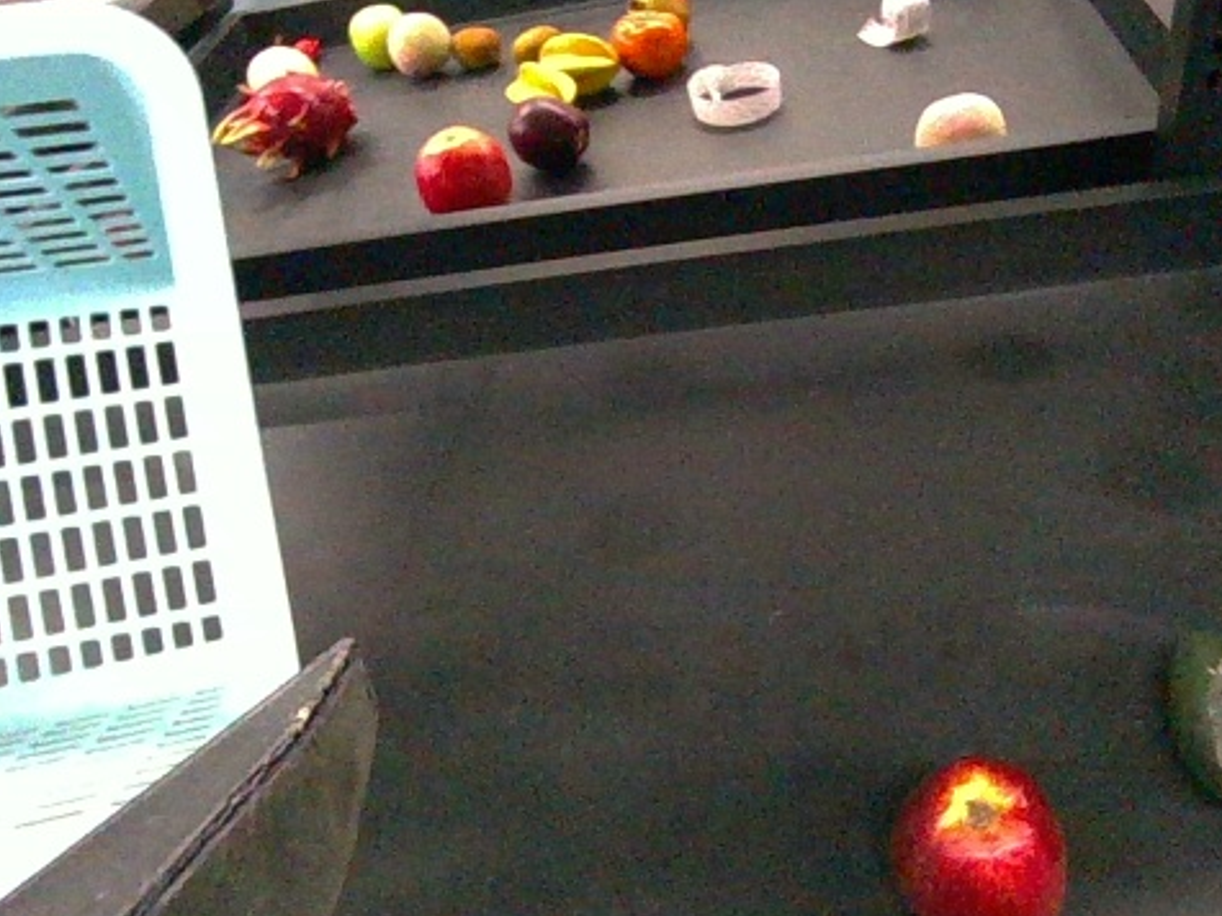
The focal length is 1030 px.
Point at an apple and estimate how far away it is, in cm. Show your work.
Pixel: (976, 834)
Endpoints: (891, 854), (1063, 854)
Span in the image = 1063 - 891 = 172 px
Actual span ≈ 7.3 cm
Distance from the camera = focal length · actual span / span in the image = 1030 · 7.3 / 172 = 43.7 cm
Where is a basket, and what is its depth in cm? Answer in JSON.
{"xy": [78, 611], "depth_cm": 47.9}
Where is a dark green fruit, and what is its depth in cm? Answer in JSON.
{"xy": [1197, 649], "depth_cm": 52.7}
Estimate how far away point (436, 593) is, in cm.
67.0
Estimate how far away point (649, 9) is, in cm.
122.8
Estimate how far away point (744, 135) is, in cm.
106.1
